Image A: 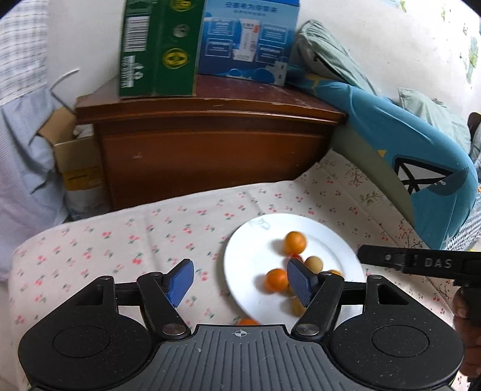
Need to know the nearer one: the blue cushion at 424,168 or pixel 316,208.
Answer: The blue cushion at 424,168.
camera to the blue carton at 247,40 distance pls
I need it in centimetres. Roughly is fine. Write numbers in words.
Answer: Forty-eight centimetres.
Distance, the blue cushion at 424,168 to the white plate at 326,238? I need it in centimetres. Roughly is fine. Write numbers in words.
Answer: Twenty centimetres.
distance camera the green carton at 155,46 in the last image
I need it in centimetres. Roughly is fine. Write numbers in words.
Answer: Twenty-five centimetres.
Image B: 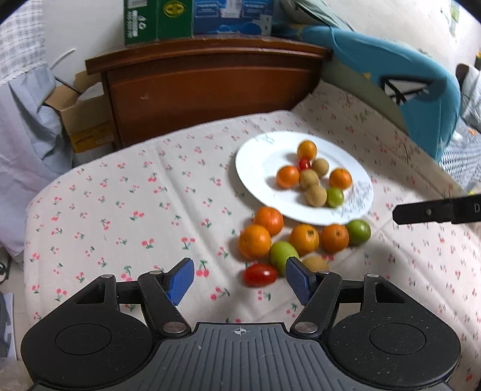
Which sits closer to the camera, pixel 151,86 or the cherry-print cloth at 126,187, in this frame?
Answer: The cherry-print cloth at 126,187.
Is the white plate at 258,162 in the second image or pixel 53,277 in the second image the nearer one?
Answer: Pixel 53,277 in the second image.
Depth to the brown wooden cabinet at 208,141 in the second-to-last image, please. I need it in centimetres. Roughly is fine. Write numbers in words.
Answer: Thirty-eight centimetres.
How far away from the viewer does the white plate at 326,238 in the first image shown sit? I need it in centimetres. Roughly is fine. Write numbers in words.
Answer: Thirty-four centimetres.
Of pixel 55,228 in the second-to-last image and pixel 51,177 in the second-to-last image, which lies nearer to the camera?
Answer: Pixel 55,228 in the second-to-last image.
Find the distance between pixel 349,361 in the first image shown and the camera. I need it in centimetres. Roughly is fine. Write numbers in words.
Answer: Four centimetres.
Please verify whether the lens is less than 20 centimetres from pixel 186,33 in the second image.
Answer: No.
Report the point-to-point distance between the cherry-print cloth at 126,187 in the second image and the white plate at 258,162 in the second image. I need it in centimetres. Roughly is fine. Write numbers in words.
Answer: Nineteen centimetres.
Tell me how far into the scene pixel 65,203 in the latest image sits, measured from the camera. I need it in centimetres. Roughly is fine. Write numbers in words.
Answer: Twenty-five centimetres.
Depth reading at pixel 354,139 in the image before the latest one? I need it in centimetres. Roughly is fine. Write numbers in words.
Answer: Forty-one centimetres.
